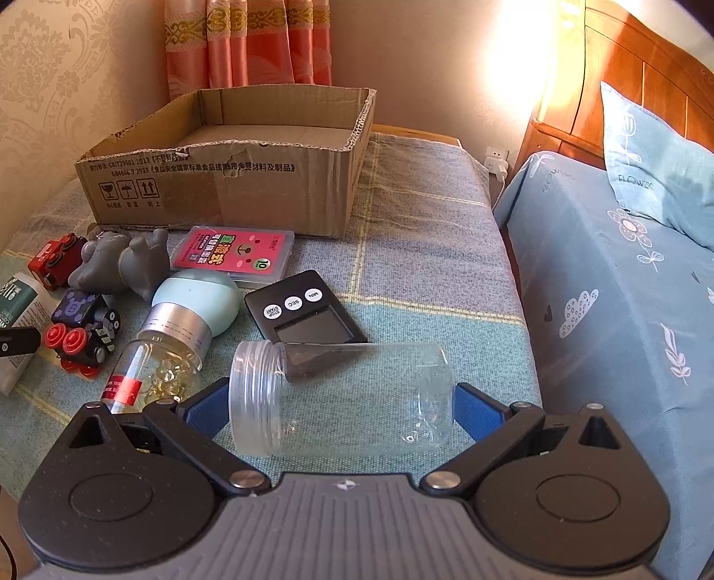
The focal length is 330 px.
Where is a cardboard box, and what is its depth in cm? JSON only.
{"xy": [261, 155], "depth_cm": 20.2}
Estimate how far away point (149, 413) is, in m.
0.076
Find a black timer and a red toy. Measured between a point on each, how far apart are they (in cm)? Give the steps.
Black timer: at (298, 308), depth: about 19.9 cm
Red toy: at (68, 250), depth: about 20.6 cm
Offset in the image plane: about 21.3 cm
Depth offset = 20.6 - 19.9 = 0.7 cm
Straight-line distance = sqrt(offset in the image plane^2 + depth offset^2) = sqrt(21.3^2 + 0.7^2) = 21.3 cm
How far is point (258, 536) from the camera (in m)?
0.042
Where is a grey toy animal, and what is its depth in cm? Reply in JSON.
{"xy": [120, 263], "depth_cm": 18.3}
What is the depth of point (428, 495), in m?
0.054
